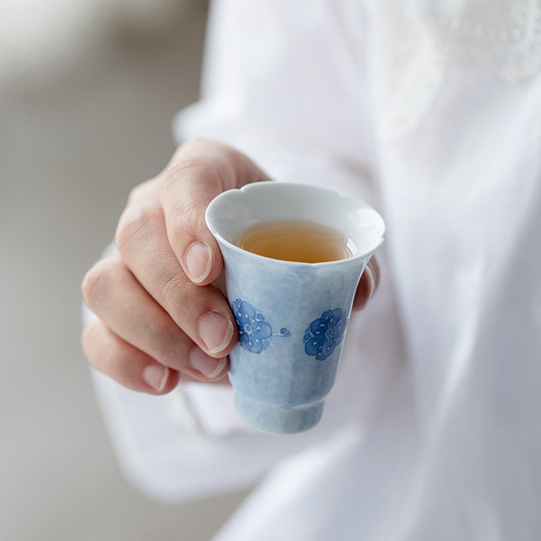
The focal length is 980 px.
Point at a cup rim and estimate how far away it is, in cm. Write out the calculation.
Position in the image: (301, 186)
Endpoints: (205, 212), (385, 234)
Apparent span = sqrt((385 - 205)^2 + (234 - 212)^2) = 181 px
Physical span: about 5.9 cm
Distance = focal length * physical span / apparent span = 980 * 5.9 / 181 = 31.9 cm
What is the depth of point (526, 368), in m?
0.422
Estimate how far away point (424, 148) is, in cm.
45.7
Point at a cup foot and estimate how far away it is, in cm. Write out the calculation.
Position in the image: (276, 416)
Endpoints: (235, 410), (318, 420)
Apparent span = sqrt((318 - 235)^2 + (420 - 410)^2) = 84 px
Physical span: about 3.0 cm
Distance = focal length * physical span / apparent span = 980 * 3.0 / 84 = 35.0 cm
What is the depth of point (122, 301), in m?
0.372
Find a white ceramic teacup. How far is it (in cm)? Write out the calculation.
Position in the image: (289, 301)
Endpoints: (279, 431), (297, 184)
Apparent span = sqrt((297 - 279)^2 + (431 - 184)^2) = 248 px
Physical span: about 8.4 cm
Distance = focal length * physical span / apparent span = 980 * 8.4 / 248 = 33.2 cm
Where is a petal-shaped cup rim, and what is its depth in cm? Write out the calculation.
Position in the image: (294, 207)
Endpoints: (207, 207), (385, 225)
Apparent span = sqrt((385 - 207)^2 + (225 - 207)^2) = 179 px
Physical span: about 6.1 cm
Distance = focal length * physical span / apparent span = 980 * 6.1 / 179 = 33.4 cm
